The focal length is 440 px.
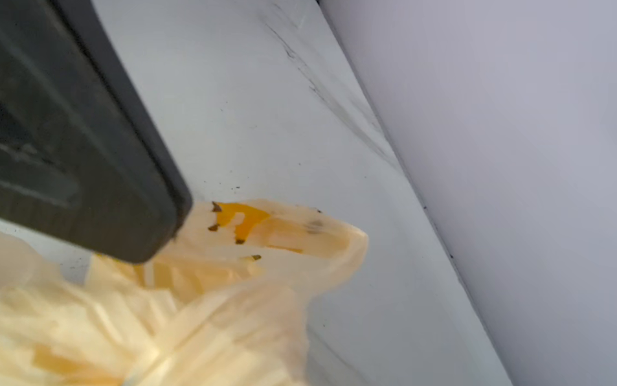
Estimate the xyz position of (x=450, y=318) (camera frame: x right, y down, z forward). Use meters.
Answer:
(0.143, 0.119, 0.475)

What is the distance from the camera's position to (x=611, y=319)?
16.03 inches

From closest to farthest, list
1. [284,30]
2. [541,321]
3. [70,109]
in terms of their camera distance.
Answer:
1. [70,109]
2. [541,321]
3. [284,30]

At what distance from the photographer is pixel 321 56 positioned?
0.604 metres

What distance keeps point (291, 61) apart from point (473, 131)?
24.0 cm

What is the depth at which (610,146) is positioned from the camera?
15.27 inches

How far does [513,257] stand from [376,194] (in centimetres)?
14.9

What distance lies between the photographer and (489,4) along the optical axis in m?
0.457

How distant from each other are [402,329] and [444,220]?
149 millimetres

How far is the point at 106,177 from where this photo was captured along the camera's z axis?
2.53 inches

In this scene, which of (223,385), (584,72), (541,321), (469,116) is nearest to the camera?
(223,385)

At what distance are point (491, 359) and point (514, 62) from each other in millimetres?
277

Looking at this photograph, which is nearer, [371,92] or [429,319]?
[429,319]

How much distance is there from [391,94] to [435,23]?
0.334 feet

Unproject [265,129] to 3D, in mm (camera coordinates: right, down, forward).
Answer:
(-53, -69, 498)

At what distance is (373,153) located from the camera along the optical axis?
1.804 feet

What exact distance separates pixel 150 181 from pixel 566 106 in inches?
16.97

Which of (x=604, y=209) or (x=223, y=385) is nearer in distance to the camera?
(x=223, y=385)

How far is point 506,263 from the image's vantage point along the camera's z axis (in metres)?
0.479

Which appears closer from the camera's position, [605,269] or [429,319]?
[605,269]

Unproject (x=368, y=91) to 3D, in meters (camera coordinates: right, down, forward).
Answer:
(0.081, -0.135, 0.622)

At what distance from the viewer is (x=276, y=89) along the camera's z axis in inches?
21.17

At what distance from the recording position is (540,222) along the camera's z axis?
0.445 metres
